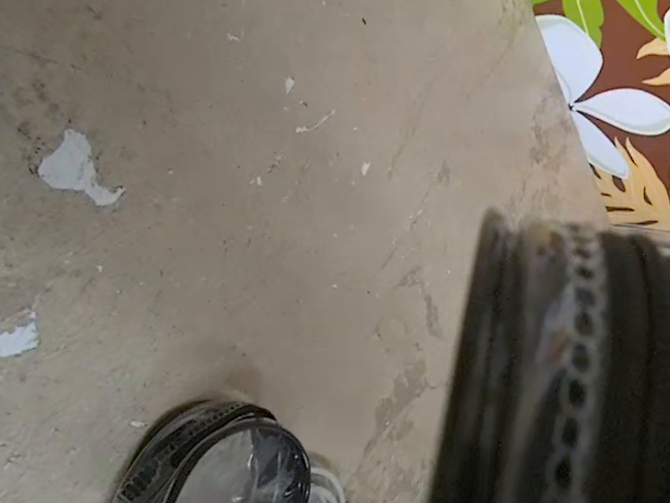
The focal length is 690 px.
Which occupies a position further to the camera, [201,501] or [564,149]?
[564,149]

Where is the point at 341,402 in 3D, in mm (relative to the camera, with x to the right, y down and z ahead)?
(8, 83, 428)

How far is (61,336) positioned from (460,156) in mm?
285

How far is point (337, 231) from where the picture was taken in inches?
15.97

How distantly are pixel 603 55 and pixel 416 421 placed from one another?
13.63 inches

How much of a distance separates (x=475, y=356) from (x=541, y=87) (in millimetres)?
566

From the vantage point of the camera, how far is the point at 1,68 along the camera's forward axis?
0.898 ft

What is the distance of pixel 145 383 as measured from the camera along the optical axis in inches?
12.92

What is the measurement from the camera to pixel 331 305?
41.2cm

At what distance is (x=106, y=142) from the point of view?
0.992 feet

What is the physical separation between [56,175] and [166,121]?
4.9 cm

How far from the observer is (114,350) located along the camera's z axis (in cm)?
31.7

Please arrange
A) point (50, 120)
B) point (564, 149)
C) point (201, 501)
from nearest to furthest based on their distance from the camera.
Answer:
point (50, 120), point (201, 501), point (564, 149)

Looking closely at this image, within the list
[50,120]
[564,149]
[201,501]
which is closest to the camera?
[50,120]

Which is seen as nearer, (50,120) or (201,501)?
(50,120)

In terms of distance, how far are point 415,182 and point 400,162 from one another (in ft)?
0.07

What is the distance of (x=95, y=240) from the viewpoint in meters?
0.30

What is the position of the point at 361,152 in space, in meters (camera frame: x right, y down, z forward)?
(0.019, -0.054, 0.415)

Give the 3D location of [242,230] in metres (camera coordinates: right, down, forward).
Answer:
(-0.038, -0.009, 0.356)

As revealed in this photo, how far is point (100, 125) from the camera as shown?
0.984 ft

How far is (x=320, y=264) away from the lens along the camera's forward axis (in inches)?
15.76

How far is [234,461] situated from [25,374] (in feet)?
0.37
